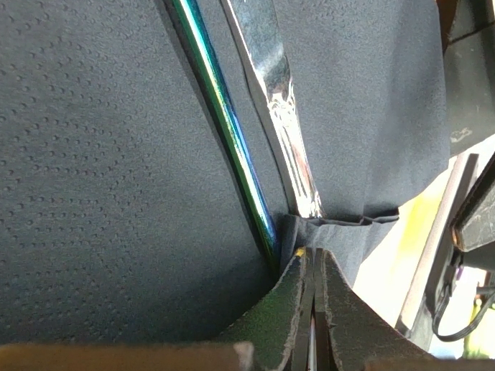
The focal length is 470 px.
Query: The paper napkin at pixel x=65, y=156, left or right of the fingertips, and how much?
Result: left: 0.038m
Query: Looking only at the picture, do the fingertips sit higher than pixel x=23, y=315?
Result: yes
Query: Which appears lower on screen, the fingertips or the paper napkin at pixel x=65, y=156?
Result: the fingertips
